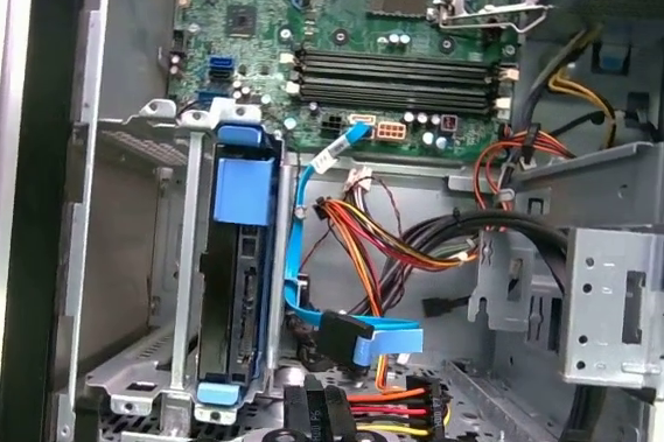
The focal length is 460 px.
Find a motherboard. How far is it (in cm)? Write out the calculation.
Location: (320, 33)
Edge pixels: (173, 46), (517, 53)
Size in the image = √((517 - 173)² + (53 - 46)²) = 344 px
True size ≈ 24.2 cm
Depth = focal length × true size / size in the image = 460 × 24.2 / 344 = 32.4 cm
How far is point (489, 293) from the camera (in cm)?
28.1
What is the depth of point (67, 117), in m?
0.18
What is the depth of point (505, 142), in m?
0.29
